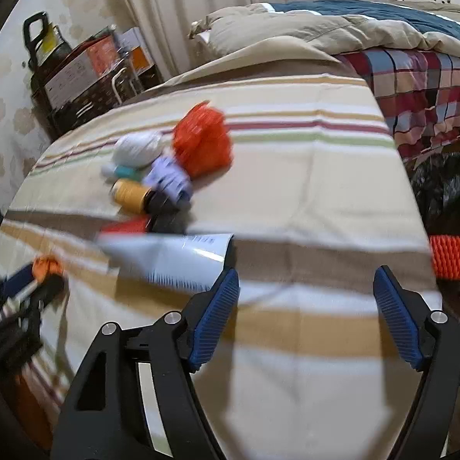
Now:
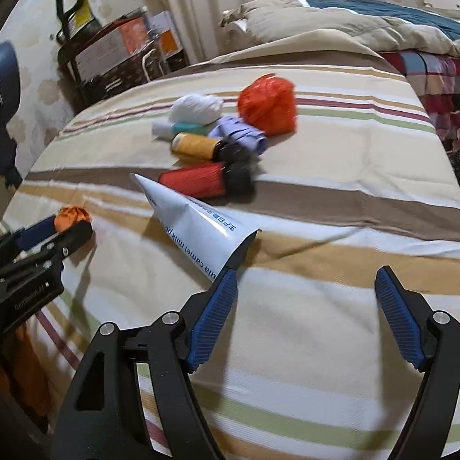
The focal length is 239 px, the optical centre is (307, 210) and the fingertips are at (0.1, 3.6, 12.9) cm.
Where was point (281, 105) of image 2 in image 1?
[209, 141]
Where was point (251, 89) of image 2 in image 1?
[181, 125]
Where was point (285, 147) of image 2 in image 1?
[218, 187]
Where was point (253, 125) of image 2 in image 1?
[183, 167]
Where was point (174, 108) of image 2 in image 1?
[115, 151]
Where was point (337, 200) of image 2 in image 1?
[264, 253]
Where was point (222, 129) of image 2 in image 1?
[155, 174]
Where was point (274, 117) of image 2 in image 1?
[202, 156]
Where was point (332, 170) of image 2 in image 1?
[262, 213]
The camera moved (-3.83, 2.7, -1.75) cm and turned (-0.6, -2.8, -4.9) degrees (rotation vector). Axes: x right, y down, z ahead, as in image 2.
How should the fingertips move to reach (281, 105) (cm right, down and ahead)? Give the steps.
In image 1: (209, 141)
Lens distortion: too large to triangulate
Estimated depth: about 18.1 cm
Right of the camera: about -2.1 cm
Down from the camera: about -8.5 cm
From the fingertips = (right, down, depth) - fingertips = (-2.1, -8.5, 18.1) - (0.1, 3.6, 12.9) = (-2.2, -12.1, 5.2) cm
If I closed now, would that point be between the fingertips? no
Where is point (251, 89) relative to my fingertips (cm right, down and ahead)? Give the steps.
In image 1: (181, 125)
Lens distortion: too large to triangulate
Estimated depth: about 18.6 cm
Right of the camera: about -4.9 cm
Down from the camera: about -10.6 cm
From the fingertips = (right, down, depth) - fingertips = (-4.9, -10.6, 18.6) - (0.1, 3.6, 12.9) = (-5.0, -14.2, 5.7) cm
If I closed now, would that point be between the fingertips? no
